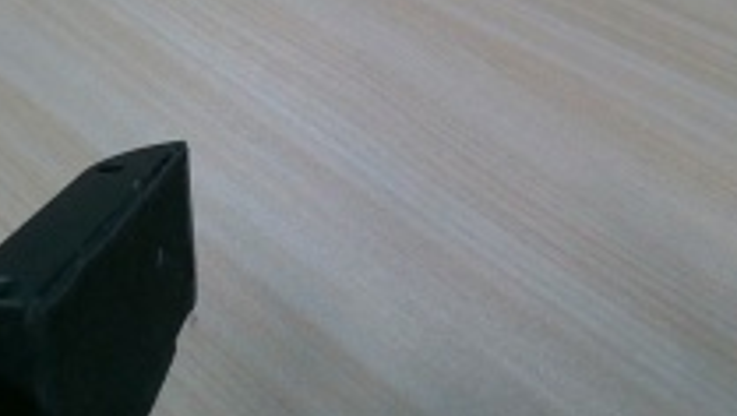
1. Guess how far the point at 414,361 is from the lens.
Looks like 14.0 centimeters.
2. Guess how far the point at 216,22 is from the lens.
Looks like 18.6 centimeters.
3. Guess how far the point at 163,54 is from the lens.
Looks like 18.0 centimeters.
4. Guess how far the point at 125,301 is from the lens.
Looks like 8.0 centimeters.
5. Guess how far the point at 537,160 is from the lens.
Looks like 16.3 centimeters.
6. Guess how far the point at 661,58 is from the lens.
Looks like 17.8 centimeters.
